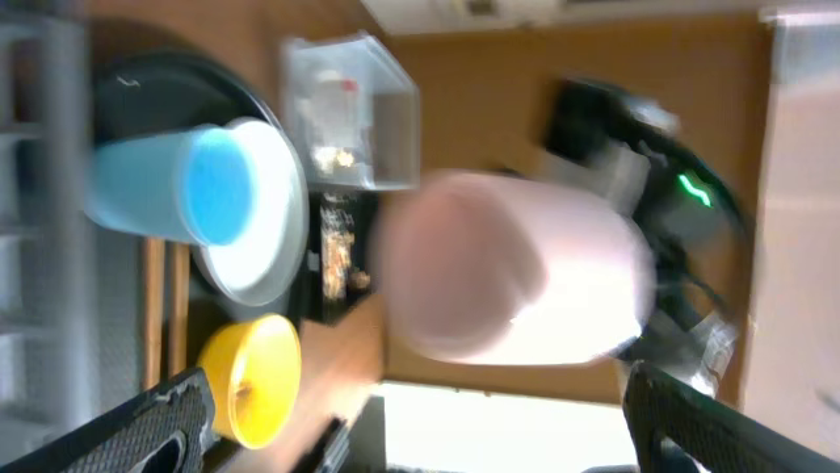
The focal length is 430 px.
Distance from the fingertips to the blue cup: 21.5 cm.
